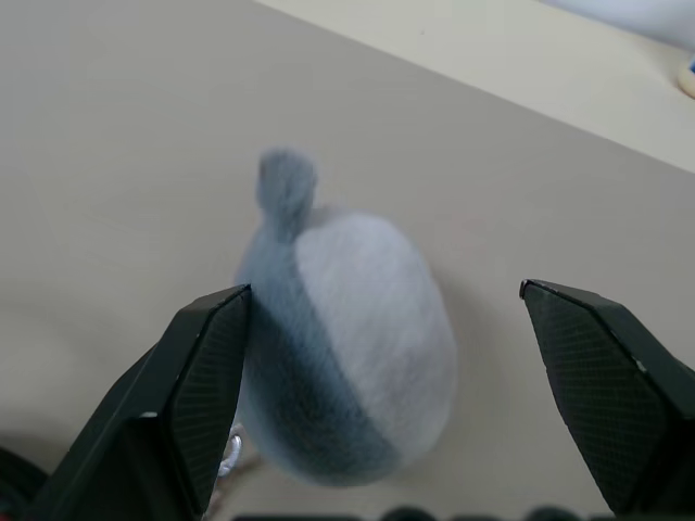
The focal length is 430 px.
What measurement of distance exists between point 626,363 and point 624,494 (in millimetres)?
22

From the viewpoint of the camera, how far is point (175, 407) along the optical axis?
0.061 m

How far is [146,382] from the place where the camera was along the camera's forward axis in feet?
0.207

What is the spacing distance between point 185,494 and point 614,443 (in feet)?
0.230

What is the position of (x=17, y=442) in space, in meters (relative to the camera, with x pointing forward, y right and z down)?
(0.141, -0.108, 0.061)

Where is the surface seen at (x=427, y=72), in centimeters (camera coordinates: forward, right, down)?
(31.5, 6.3, -14.0)

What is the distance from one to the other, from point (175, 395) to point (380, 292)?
53 mm

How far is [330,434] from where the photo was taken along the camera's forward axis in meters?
0.094

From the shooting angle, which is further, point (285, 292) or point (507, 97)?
point (507, 97)

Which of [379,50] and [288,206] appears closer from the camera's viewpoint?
[288,206]

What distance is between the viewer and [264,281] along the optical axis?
9.8 centimetres

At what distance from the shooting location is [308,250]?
0.102 metres

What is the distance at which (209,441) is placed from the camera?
7.2 centimetres

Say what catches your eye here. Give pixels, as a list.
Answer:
- grey round tag (230, 454)

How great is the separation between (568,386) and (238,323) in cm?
6.8

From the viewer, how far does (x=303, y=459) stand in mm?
97

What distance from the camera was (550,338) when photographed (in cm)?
9.3

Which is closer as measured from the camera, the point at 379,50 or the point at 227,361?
the point at 227,361
